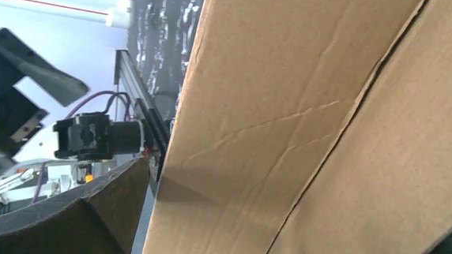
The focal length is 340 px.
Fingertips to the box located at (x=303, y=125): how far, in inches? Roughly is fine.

About 2 inches.

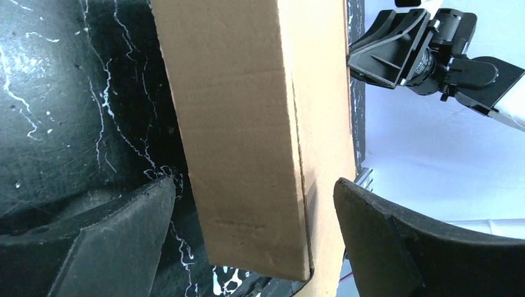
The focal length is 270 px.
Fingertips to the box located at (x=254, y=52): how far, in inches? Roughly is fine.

About 3 inches.

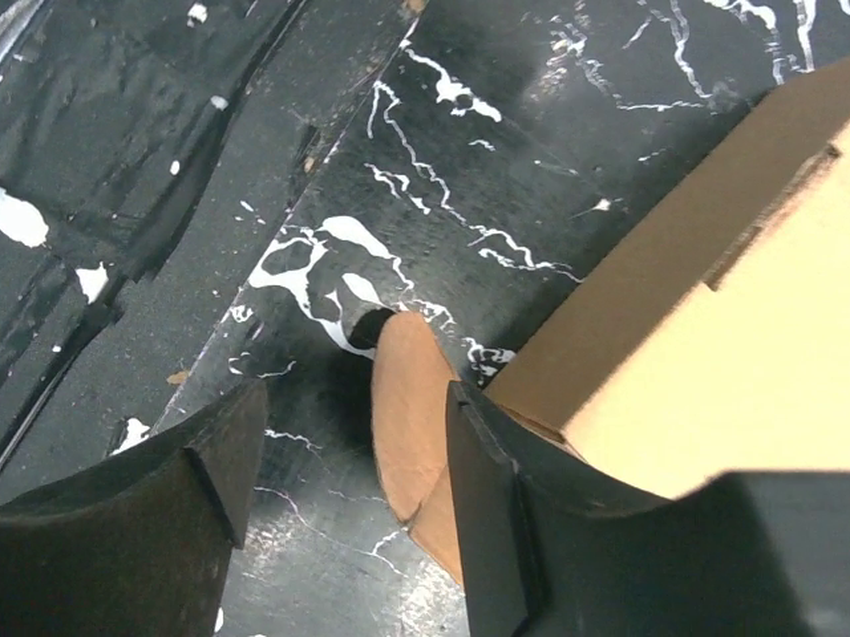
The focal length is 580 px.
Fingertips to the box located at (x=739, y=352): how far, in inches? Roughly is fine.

About 4 inches.

